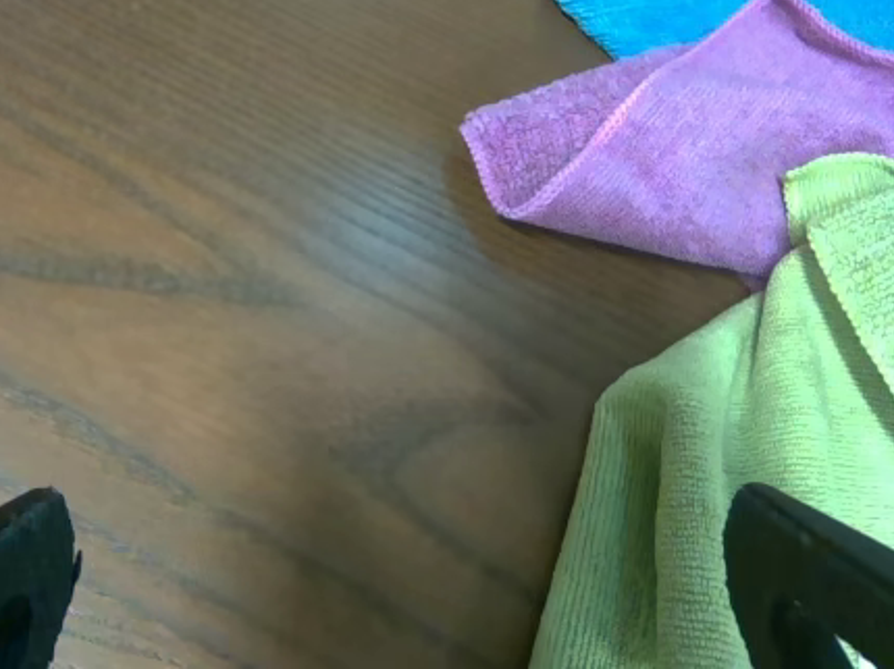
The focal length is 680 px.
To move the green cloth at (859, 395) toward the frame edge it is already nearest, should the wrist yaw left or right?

left

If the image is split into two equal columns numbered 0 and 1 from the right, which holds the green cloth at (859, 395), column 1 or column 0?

column 0

